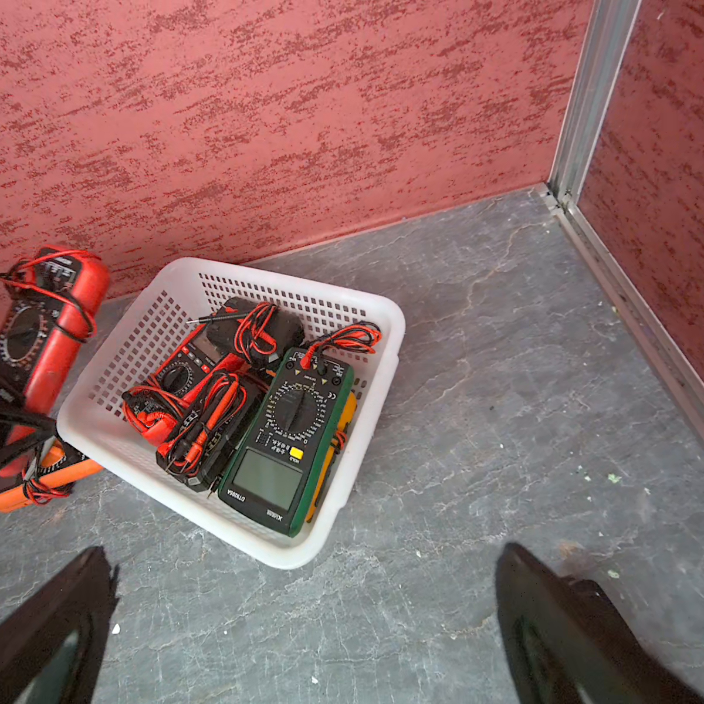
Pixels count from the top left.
Operator: Measured only along the gripper's pointing direction, how far away from the fingertips is the red multimeter at column 58, row 341? Report lengths in centimeters. Digits only.
Robot: 23.3
Operator: Is the red multimeter at column 58, row 341 on the gripper's right or left side?
Robot: left
